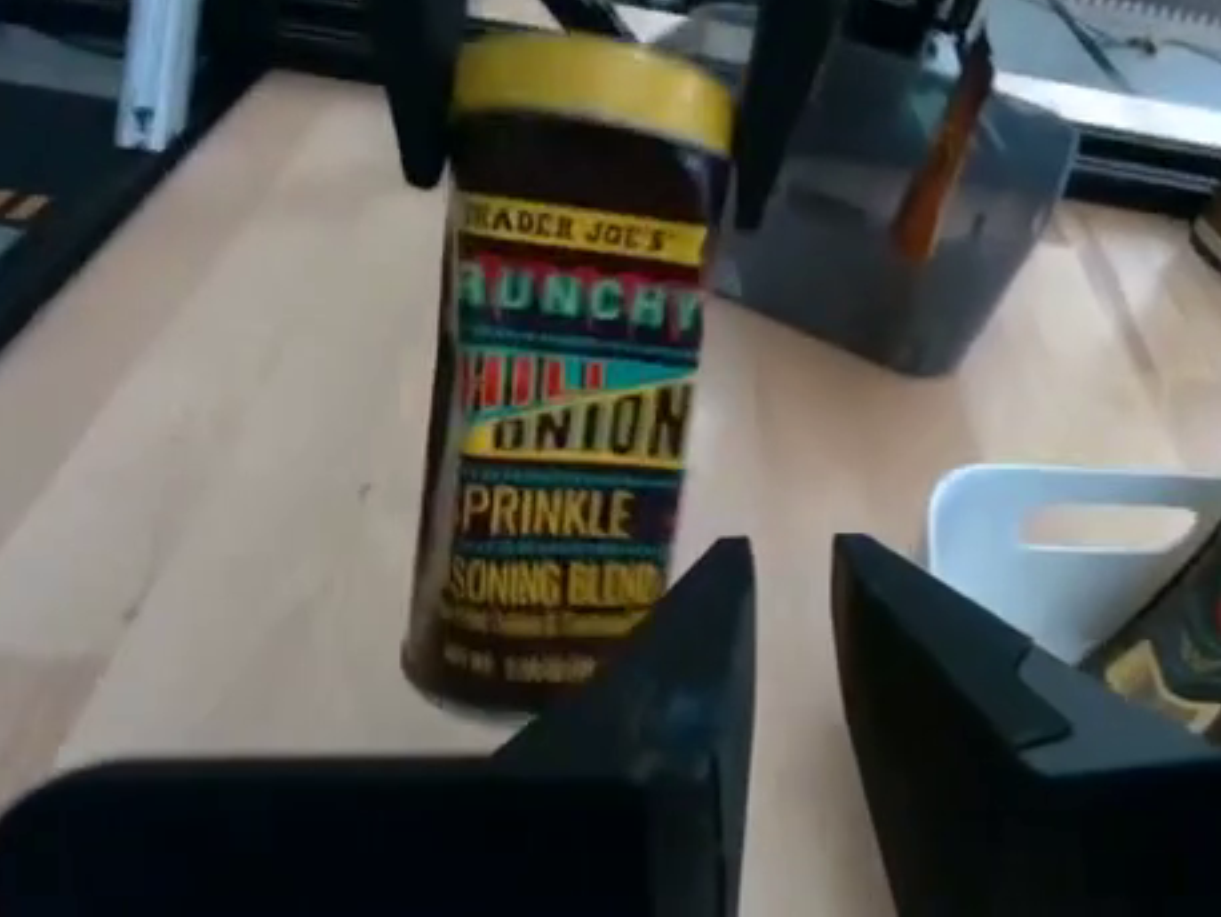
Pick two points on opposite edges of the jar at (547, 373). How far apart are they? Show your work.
Physical size ~ 4.1 cm
Endpoints: (437, 364), (692, 387)
Size in pixels = sqrt((692 - 437)**2 + (387 - 364)**2) = 256 px
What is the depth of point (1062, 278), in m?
0.477
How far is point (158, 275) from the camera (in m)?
0.362
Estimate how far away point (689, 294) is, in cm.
13.8
